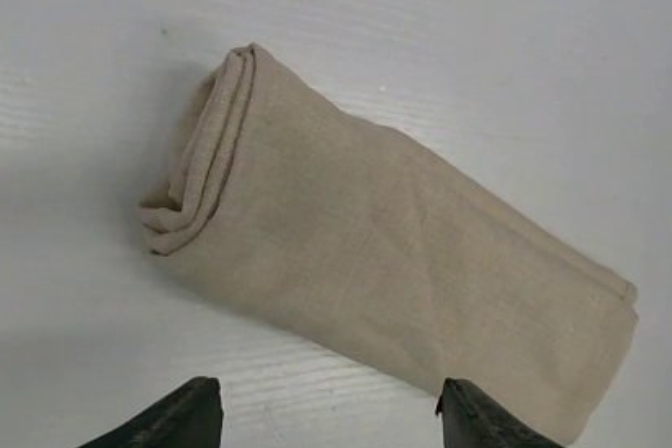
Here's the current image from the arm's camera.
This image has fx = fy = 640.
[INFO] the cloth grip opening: 97 mm.
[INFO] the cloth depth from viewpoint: 245 mm.
